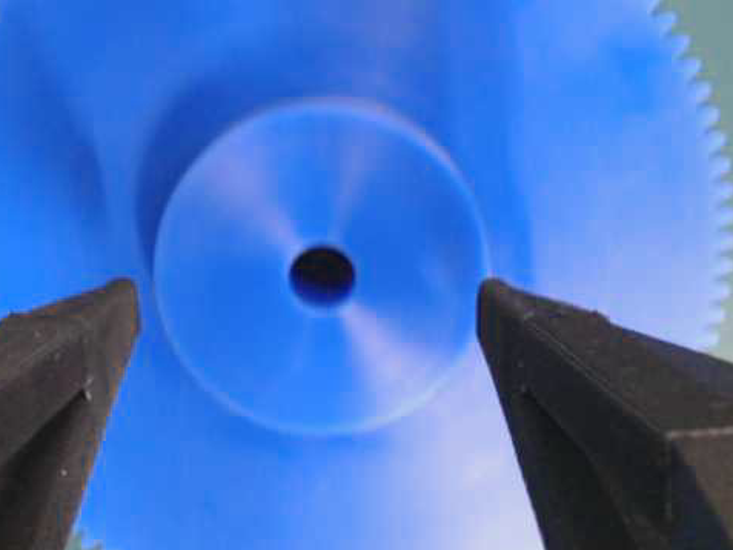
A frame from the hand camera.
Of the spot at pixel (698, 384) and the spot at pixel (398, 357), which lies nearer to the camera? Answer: the spot at pixel (698, 384)
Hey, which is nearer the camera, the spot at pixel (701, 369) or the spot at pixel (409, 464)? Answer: the spot at pixel (701, 369)
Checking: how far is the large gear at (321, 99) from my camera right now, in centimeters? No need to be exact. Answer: 16 cm
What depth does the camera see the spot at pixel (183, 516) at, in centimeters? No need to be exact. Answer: 19 cm
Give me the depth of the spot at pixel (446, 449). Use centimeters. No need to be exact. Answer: 18 cm
